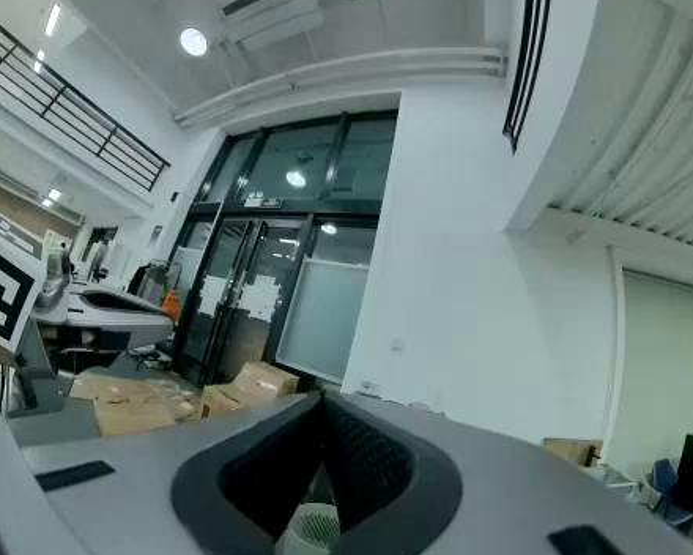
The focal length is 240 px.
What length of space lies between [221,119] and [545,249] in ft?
17.89

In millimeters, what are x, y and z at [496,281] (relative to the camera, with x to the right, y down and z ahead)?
(1227, 30, 1785)

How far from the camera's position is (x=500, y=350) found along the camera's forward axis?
1.63 meters

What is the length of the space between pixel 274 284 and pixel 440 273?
1806 millimetres

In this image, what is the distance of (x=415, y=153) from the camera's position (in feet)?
7.68

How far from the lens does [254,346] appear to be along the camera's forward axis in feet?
8.37

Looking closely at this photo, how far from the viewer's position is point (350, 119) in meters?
3.25

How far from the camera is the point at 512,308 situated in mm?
1692

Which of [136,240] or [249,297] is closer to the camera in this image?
[249,297]

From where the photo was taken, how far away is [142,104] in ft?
9.73

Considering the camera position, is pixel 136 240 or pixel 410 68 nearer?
pixel 410 68

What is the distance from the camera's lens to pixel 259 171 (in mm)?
3563

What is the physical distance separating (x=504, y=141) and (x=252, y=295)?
10.959ft

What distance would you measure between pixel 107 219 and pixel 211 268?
12.946 ft

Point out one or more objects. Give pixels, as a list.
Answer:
- basket (314, 532)

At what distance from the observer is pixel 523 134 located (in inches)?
52.16

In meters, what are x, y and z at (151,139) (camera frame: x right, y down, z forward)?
(-3.763, -2.752, 3.412)

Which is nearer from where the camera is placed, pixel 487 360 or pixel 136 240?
pixel 487 360
